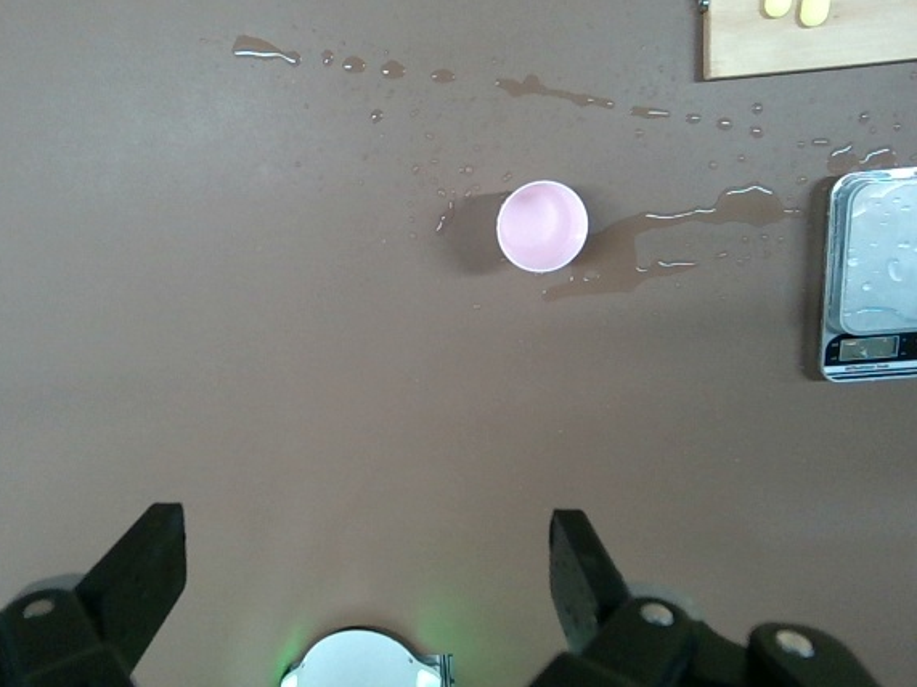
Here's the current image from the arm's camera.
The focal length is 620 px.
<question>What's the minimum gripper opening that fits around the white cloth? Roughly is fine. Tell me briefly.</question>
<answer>The camera can't see the white cloth from here.</answer>
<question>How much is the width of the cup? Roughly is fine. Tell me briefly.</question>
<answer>The cup measures 8 centimetres across.</answer>
